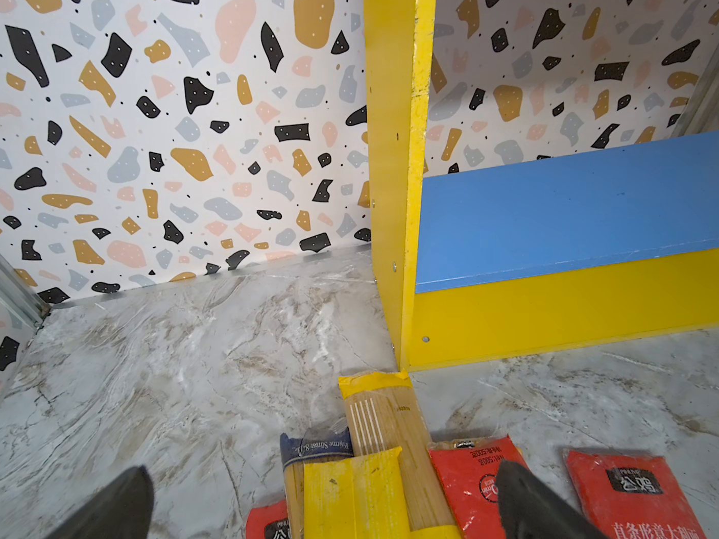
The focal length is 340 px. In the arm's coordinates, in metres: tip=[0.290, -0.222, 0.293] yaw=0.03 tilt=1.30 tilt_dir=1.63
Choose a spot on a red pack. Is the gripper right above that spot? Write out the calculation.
Red pack: pixel (634, 502)
Where the gripper would land: below the picture
Gap right in the picture ≈ 0.245 m
Gap up in the picture ≈ 0.068 m
Picture right, in the arm's axes = (cos(yaw), sin(yaw)) = (cos(0.03), sin(0.03)) = (1.000, 0.030)
Picture up, in the arm's axes = (-sin(yaw), cos(yaw)) = (-0.030, 1.000)
Move = gap right × picture right + gap up × picture up = 0.245 × (1.000, 0.030) + 0.068 × (-0.030, 1.000) = (0.243, 0.075) m
Goal = tip + move = (0.290, -0.222) + (0.243, 0.075) = (0.533, -0.147) m
Length of the move = √(0.243² + 0.075²) = 0.254 m
Lined up (within 0.02 m)? 0.254 ≥ 0.02, so no
